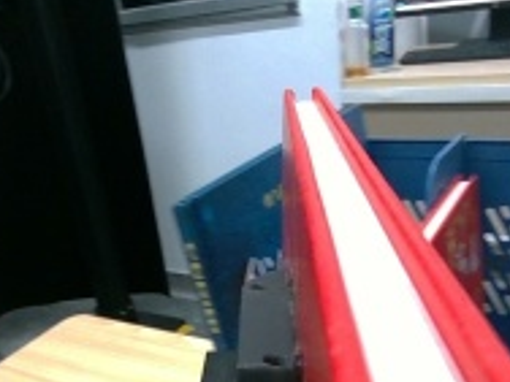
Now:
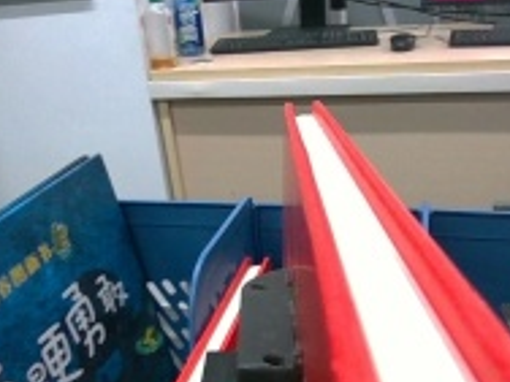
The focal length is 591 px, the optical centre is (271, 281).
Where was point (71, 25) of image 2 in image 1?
[279, 40]
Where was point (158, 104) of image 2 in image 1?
[349, 109]
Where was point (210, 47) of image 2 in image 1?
[399, 58]
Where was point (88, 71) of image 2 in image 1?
[290, 80]
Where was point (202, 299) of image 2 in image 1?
[432, 185]
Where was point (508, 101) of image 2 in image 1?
out of view
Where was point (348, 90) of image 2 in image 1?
out of view
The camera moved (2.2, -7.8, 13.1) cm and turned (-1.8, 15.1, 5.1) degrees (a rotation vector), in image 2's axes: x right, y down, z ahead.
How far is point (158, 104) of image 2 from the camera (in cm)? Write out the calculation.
In image 1: (349, 109)
Lens distortion: small
Corrected for the turn = (349, 109) rotated by (1.8, -15.1, -5.1) degrees = (176, 89)
Disparity in x = 176 − 158 = 18 px
Pixels from centre = 176 − 271 = -95 px
Depth = (focal length × move right − pixels from centre × move ahead) ÷ disparity = (591 × 2.2 − (-95) × 13.1) ÷ 18 = (1300.2 − (-1244.5)) ÷ 18 = 2544.7 ÷ 18 = 141.4 cm
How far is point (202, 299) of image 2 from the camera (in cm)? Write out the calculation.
In image 1: (432, 185)
Lens distortion: small
Corrected for the turn = (432, 185) rotated by (1.8, -15.1, -5.1) degrees = (263, 163)
Disparity in y = 163 − 299 = -136 px
Pixels from centre = 163 − 281 = -118 px
Depth = (focal length × move down − pixels from centre × move ahead) ÷ disparity = (591 × (-7.8) − (-118) × 13.1) ÷ (-136) = (-4609.8 − (-1545.8)) ÷ (-136) = -3064 ÷ (-136) = 22.5 cm
